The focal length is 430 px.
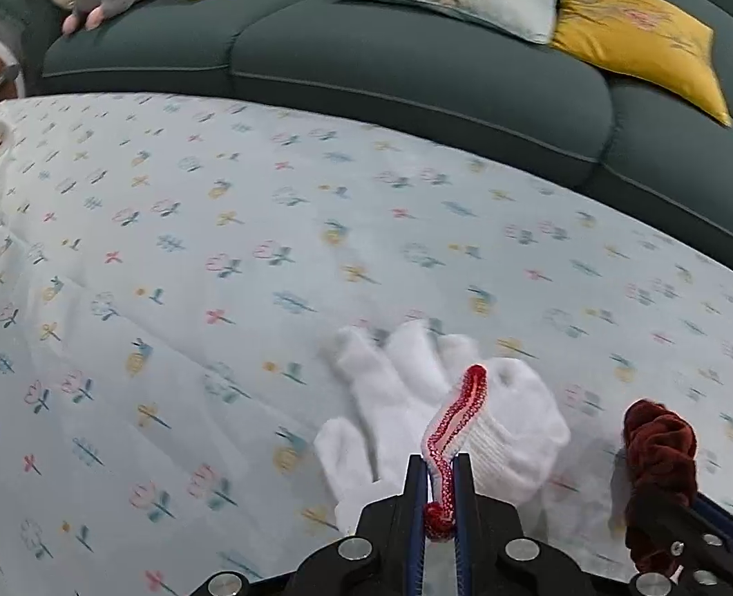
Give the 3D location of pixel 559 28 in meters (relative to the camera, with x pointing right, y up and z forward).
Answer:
(0.362, 0.580, 0.692)

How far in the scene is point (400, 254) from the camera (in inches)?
10.16

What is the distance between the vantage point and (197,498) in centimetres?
16.4

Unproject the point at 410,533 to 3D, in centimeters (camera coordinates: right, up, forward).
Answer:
(0.8, -4.9, 8.0)

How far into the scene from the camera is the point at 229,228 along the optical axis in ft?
0.857

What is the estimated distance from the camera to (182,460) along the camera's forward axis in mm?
174

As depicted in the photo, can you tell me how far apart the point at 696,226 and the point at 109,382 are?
847 millimetres

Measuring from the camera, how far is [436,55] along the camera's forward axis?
625 mm

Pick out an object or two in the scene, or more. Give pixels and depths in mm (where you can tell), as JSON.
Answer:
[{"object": "flowered cloth", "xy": [162, 253], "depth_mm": 246}, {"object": "white glove", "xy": [438, 391]}]

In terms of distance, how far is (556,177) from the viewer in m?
0.666

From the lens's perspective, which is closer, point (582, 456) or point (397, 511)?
point (397, 511)

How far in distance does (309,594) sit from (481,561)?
0.033 meters

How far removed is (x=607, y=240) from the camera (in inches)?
11.39

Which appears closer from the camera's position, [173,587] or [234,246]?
[173,587]

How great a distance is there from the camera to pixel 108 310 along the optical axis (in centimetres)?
21.9

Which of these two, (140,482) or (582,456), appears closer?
(140,482)

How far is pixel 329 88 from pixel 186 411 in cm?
63.8

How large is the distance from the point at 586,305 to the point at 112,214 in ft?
1.095
